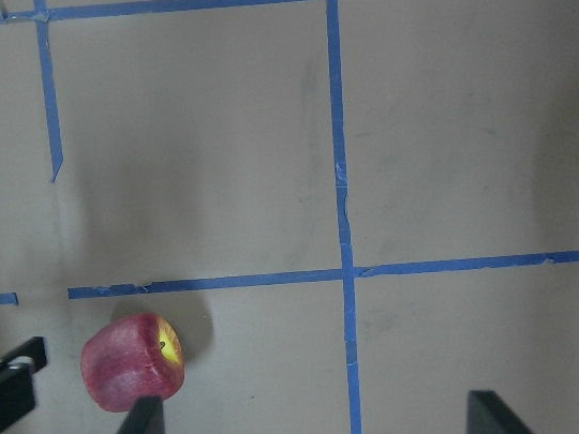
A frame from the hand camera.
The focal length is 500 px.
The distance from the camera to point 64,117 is 17 in.
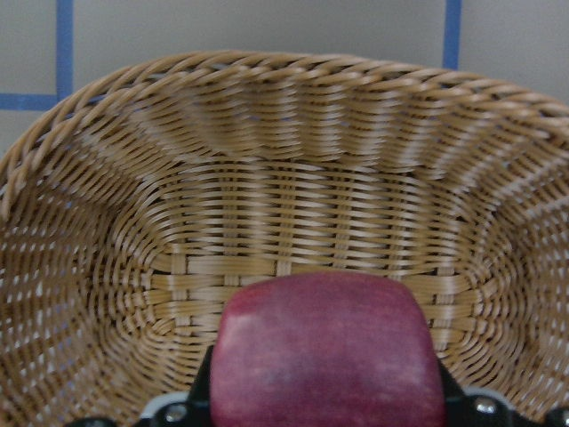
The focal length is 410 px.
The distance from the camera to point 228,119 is 9 in.
